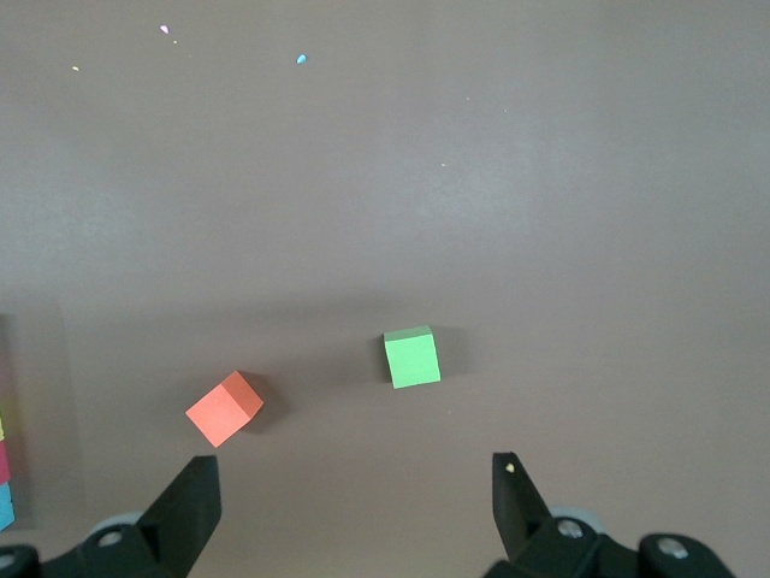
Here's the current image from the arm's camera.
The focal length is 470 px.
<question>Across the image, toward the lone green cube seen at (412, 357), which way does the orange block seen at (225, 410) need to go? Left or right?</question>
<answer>right</answer>
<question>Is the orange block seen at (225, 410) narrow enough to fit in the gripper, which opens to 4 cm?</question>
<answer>no</answer>
